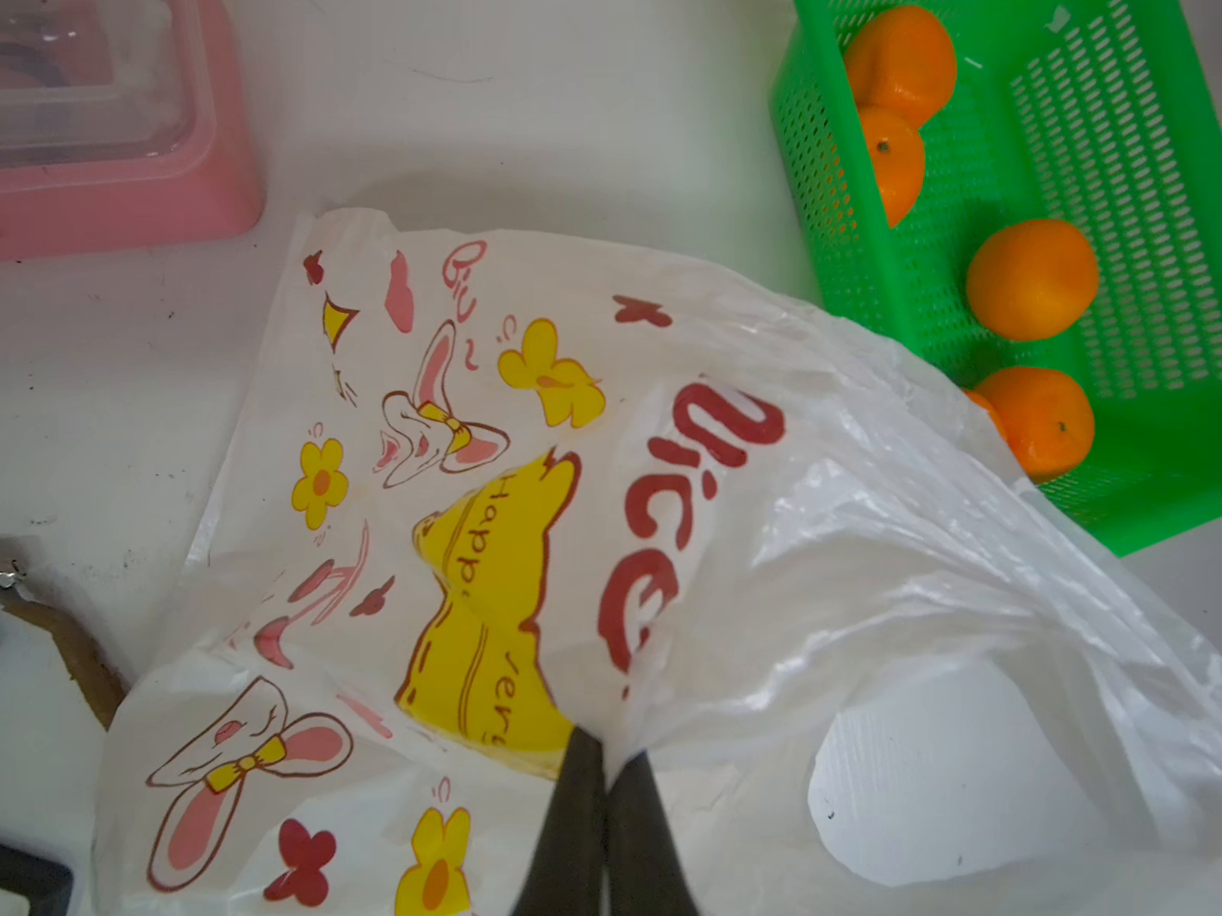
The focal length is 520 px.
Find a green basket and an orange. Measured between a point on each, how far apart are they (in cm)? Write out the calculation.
Green basket: at (1074, 130), depth ~ 38.7 cm
Orange: at (1033, 270), depth ~ 35.4 cm
Gap across the image ~ 12.3 cm
Depth gap = 38.7 - 35.4 = 3.3 cm
Total distance = sqrt(gap across the image**2 + depth gap**2) = sqrt(12.3**2 + 3.3**2) = 12.7 cm
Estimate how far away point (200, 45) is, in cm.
22.7
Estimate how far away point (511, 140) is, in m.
0.335
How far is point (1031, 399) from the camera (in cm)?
34.7
